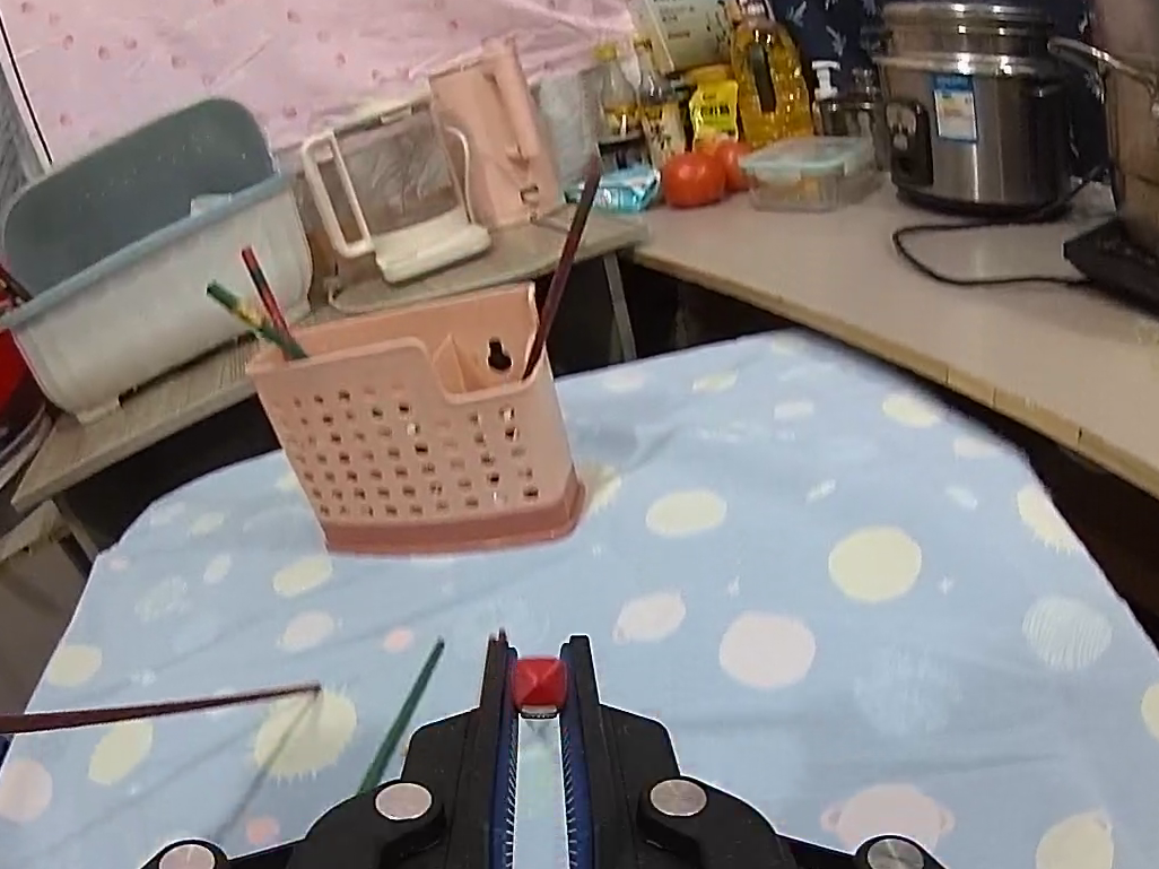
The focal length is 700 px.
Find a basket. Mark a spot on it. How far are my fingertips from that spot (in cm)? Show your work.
Where the fingertips would meet: pixel (546, 686), depth ≈ 12.9 cm
Basket: pixel (412, 449), depth ≈ 42.0 cm
Forward = object depth - fingertip depth = 42.0 - 12.9 = 29.1 cm
Right of the fingertips ≈ -7.8 cm
Down from the fingertips ≈ -6.3 cm
Distance = √(forward² + right² + down²) = √(29.1² + (-7.8)² + (-6.3)²) = 30.8 cm
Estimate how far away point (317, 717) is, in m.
0.358
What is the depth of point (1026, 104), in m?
0.540
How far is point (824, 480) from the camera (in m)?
0.412
